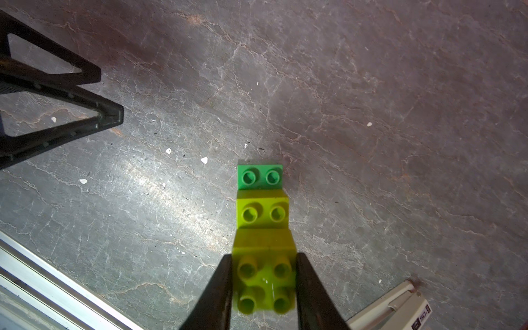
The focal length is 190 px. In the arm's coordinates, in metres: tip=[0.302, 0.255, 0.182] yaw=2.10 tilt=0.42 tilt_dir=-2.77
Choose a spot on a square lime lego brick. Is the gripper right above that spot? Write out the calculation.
Square lime lego brick: pixel (264, 251)
Spot straight below the gripper: (262, 267)
Error right in the image ≈ 0.000 m
Error up in the image ≈ 0.013 m
Image right, in the arm's axes = (cos(yaw), sin(yaw)) = (cos(2.10), sin(2.10)) = (-0.505, 0.863)
Image up, in the arm's axes = (-sin(yaw), cos(yaw)) = (-0.863, -0.505)
Move = error right × image right + error up × image up = 0.000 × (-0.505, 0.863) + 0.013 × (-0.863, -0.505) = (-0.011, -0.007) m
Target = tip + move = (0.302, 0.255) + (-0.011, -0.007) = (0.291, 0.248) m
Distance to move = √((-0.011)² + (-0.007)²) = 0.013 m
Lined up (within 0.02 m)? 0.013 < 0.02, so yes
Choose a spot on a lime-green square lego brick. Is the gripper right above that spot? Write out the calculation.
Lime-green square lego brick: pixel (263, 206)
Spot straight below the gripper: (262, 267)
Error right in the image ≈ 0.000 m
Error up in the image ≈ 0.026 m
Image right, in the arm's axes = (cos(yaw), sin(yaw)) = (cos(2.10), sin(2.10)) = (-0.505, 0.863)
Image up, in the arm's axes = (-sin(yaw), cos(yaw)) = (-0.863, -0.505)
Move = error right × image right + error up × image up = 0.000 × (-0.505, 0.863) + 0.026 × (-0.863, -0.505) = (-0.022, -0.013) m
Target = tip + move = (0.302, 0.255) + (-0.022, -0.013) = (0.280, 0.242) m
Distance to move = √((-0.022)² + (-0.013)²) = 0.026 m
Lined up (within 0.02 m)? 0.026 ≥ 0.02, so no
